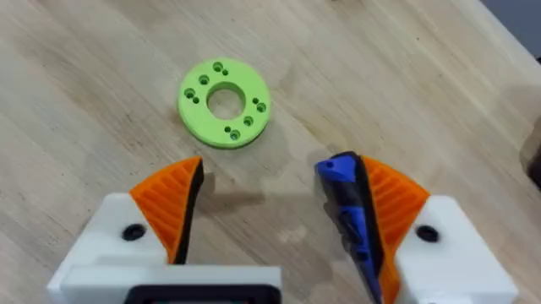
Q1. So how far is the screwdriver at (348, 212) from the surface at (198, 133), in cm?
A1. 16.4

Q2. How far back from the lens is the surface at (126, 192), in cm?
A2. 28.5

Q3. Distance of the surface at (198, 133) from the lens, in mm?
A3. 287

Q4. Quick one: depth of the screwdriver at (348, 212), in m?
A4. 0.304

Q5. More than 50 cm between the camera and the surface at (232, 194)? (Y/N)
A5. N

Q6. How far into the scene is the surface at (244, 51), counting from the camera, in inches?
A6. 13.0

